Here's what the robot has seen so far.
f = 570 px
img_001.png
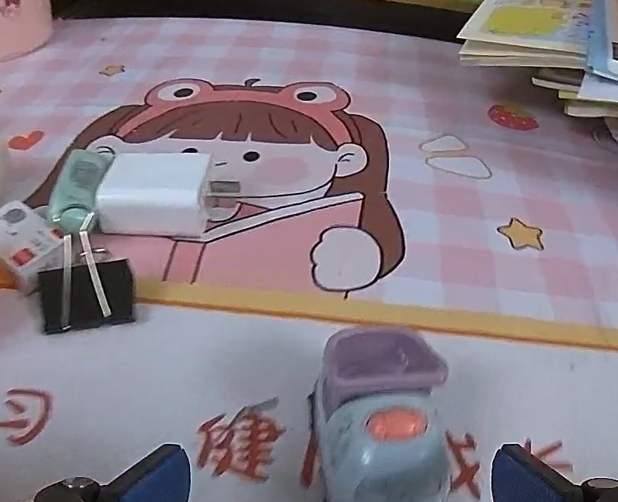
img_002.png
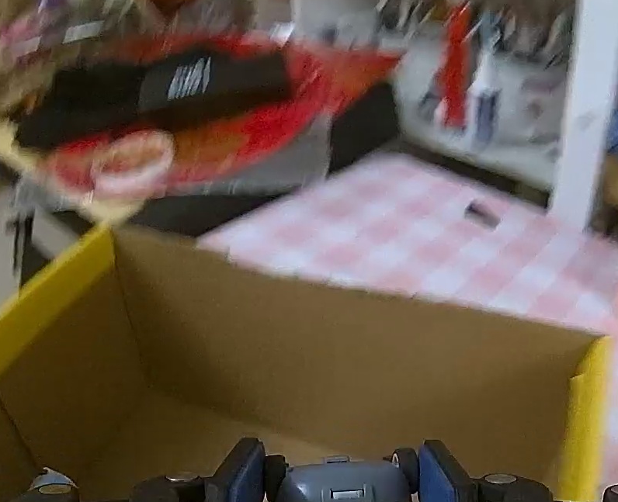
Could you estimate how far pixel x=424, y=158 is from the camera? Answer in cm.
64.5 centimetres
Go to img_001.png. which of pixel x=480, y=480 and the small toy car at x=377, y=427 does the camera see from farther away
pixel x=480, y=480
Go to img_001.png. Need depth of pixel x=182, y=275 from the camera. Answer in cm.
26.0 centimetres
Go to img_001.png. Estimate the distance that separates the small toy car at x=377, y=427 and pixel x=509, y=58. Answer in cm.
28.6 centimetres
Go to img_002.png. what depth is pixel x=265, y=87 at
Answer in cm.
57.5 centimetres
